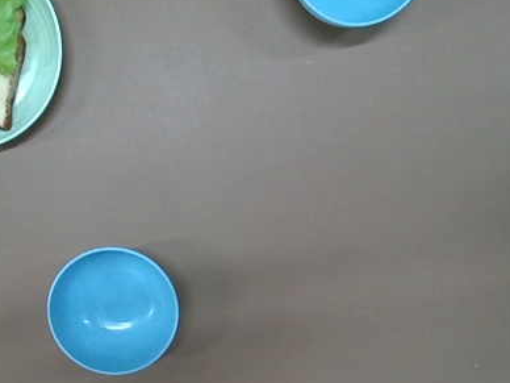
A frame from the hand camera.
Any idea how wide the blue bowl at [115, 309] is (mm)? 135 millimeters
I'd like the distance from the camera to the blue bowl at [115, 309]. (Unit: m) 0.567 meters
